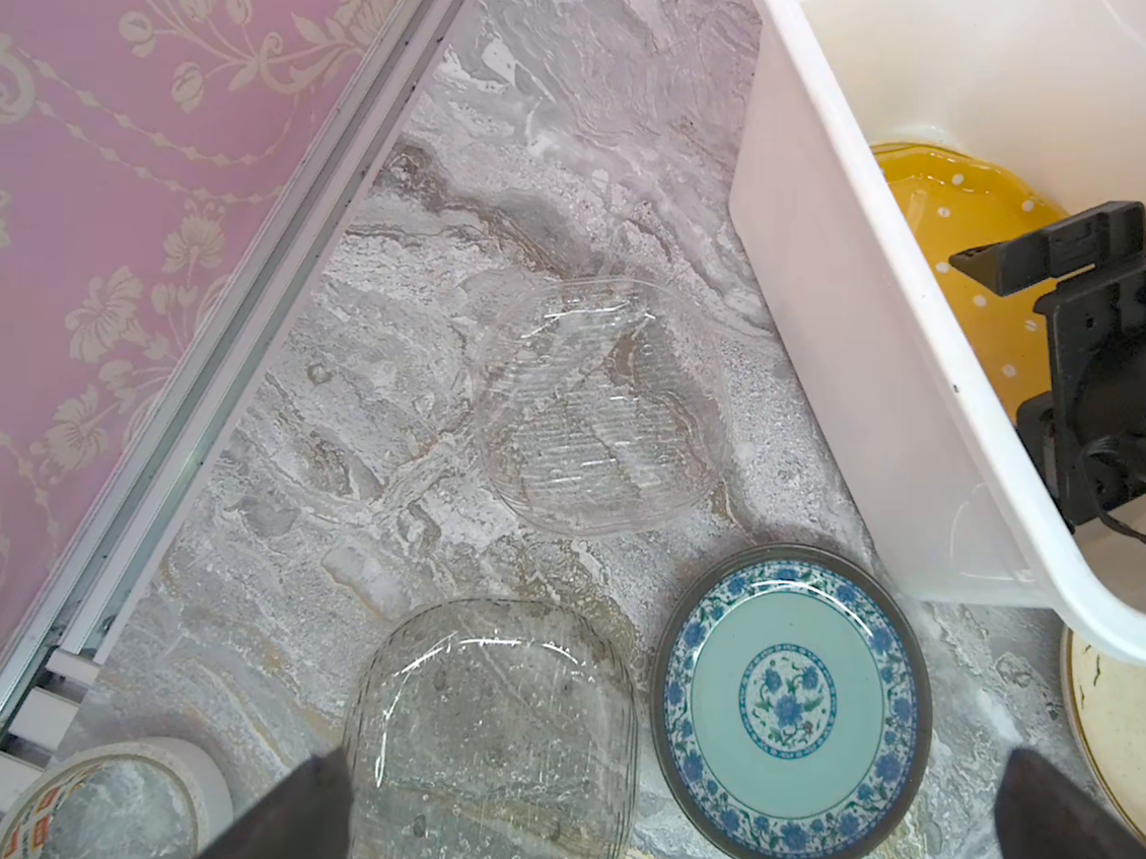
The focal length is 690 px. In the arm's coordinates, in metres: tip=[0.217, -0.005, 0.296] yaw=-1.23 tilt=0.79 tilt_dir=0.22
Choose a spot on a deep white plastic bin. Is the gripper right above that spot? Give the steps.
Deep white plastic bin: at (1008, 1)
Going straight down, the gripper lands at: (597, 682)
Error right in the picture: about 0.225 m
Error up in the picture: about 0.349 m
Picture right, in the arm's axes = (cos(yaw), sin(yaw)) = (cos(-1.23), sin(-1.23)) = (0.334, -0.942)
Picture up, in the arm's axes = (-sin(yaw), cos(yaw)) = (0.942, 0.334)
Move = error right * picture right + error up * picture up = 0.225 * (0.334, -0.942) + 0.349 * (0.942, 0.334) = (0.404, -0.095) m
Goal = tip + move = (0.217, -0.005) + (0.404, -0.095) = (0.621, -0.100) m
Distance to move = sqrt(0.404^2 + (-0.095)^2) = 0.415 m
Lined up (within 0.02 m)? 0.415 >= 0.02, so no
